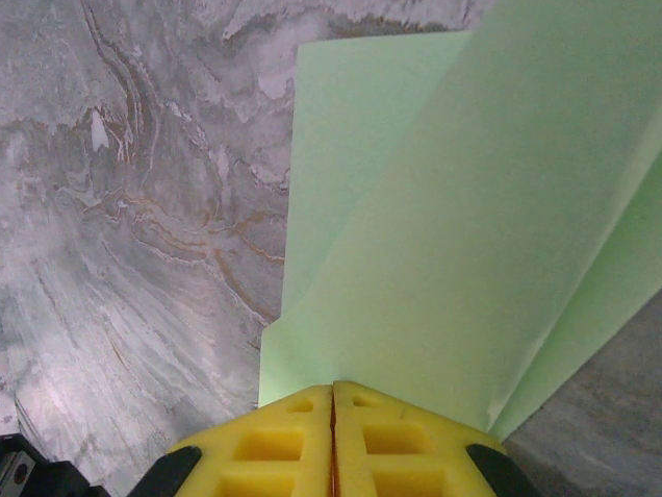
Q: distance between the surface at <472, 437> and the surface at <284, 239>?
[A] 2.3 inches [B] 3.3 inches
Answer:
A
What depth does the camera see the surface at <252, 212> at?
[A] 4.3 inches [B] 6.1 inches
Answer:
A
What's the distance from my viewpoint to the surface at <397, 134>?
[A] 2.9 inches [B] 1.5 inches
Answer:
A
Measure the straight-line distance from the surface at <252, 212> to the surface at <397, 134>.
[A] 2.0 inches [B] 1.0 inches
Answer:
A
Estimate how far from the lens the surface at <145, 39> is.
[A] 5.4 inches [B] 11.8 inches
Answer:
A
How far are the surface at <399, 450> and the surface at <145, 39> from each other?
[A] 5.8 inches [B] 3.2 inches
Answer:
A
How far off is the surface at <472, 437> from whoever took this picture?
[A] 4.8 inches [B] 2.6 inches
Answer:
B
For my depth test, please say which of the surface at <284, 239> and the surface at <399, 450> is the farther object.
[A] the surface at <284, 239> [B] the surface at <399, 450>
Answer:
A
